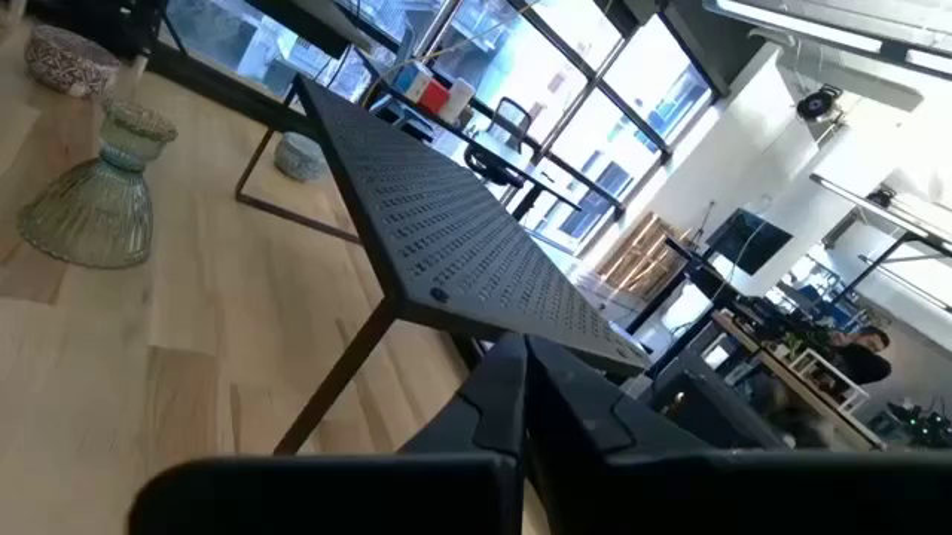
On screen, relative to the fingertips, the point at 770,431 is lower.
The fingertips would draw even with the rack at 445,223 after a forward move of 225 millimeters.
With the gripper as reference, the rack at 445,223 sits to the left.
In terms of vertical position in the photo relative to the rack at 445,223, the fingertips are further down.
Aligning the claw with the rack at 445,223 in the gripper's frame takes 38 millimeters left and 32 millimeters down.
